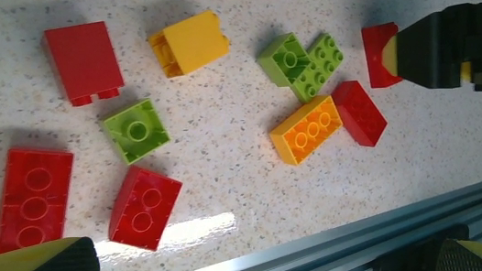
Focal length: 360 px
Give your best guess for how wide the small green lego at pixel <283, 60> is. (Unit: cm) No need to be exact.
4 cm
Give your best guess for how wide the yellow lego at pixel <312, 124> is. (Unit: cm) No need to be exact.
4 cm
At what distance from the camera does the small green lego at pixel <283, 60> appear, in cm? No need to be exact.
29 cm
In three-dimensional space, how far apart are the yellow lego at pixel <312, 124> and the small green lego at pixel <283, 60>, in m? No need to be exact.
0.06 m
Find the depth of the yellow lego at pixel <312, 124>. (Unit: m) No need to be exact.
0.31 m
